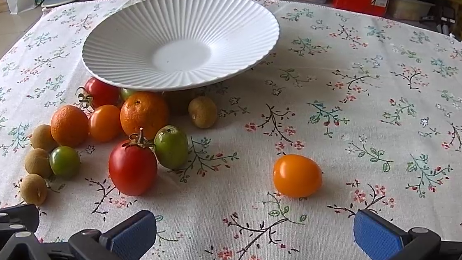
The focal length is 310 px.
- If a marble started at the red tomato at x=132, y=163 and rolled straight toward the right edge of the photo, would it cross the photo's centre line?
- Yes.
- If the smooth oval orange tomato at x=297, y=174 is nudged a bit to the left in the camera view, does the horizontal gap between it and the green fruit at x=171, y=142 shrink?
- Yes.
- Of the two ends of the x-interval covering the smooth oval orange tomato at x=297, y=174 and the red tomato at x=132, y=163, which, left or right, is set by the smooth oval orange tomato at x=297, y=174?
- Right.
